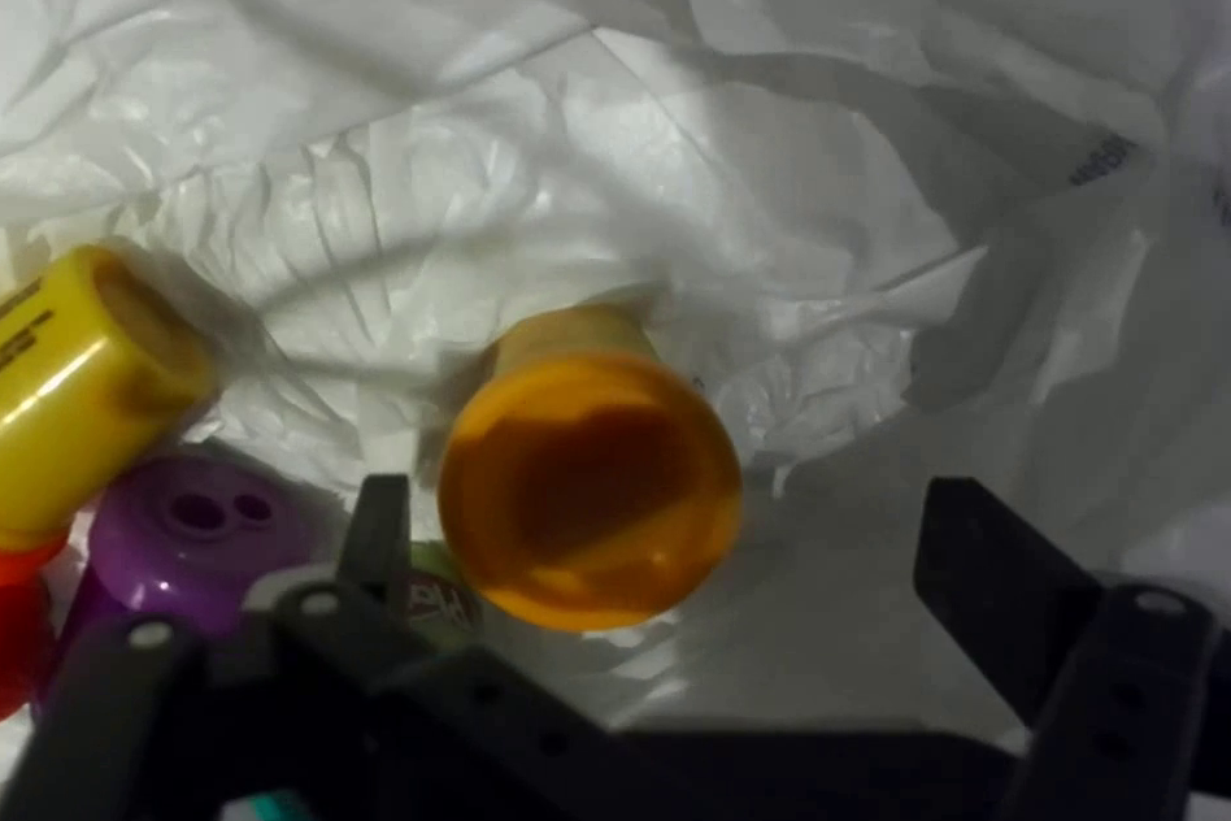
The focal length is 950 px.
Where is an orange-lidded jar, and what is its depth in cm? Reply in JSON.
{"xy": [588, 490], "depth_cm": 16.1}
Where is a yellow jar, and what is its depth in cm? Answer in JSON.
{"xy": [30, 399], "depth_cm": 17.1}
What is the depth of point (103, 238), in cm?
18.7
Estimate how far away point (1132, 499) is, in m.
0.154
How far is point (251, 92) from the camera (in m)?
0.168
